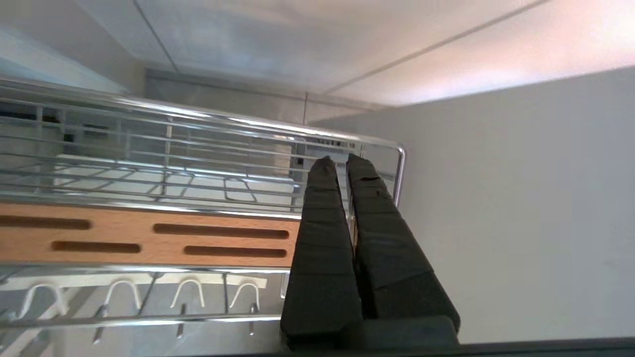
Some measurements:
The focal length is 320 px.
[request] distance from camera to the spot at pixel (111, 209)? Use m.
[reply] approximately 0.264 meters
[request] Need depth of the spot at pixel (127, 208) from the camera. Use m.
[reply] approximately 0.265 meters
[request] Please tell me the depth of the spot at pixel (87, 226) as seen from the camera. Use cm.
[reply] approximately 26.6 centimeters
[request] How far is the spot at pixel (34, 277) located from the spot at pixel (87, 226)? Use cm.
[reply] approximately 11.9 centimeters
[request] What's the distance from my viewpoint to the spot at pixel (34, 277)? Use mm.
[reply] approximately 318 millimeters
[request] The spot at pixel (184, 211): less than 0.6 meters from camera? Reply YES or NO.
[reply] YES
